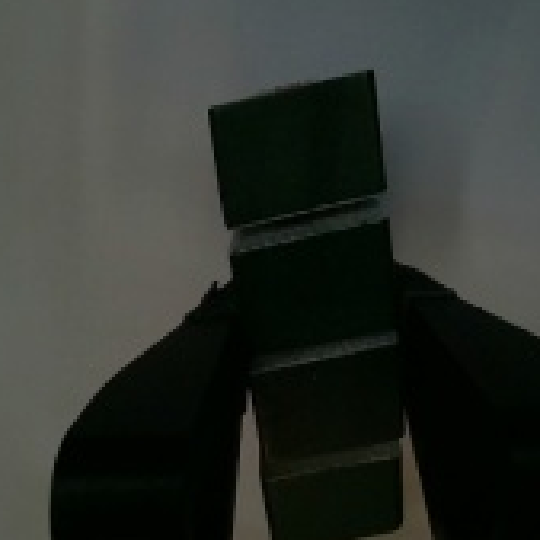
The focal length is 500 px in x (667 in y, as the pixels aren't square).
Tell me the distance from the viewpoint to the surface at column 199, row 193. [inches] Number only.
7.3
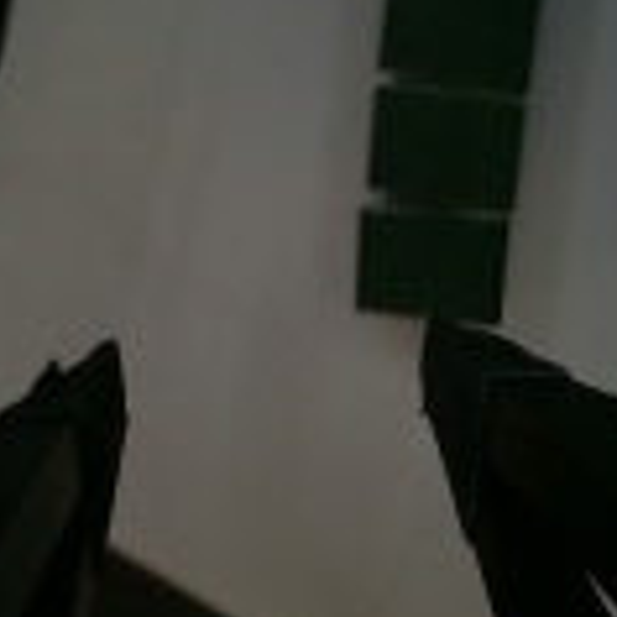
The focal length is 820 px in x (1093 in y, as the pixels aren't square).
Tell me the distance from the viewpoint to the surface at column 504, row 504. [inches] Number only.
4.9
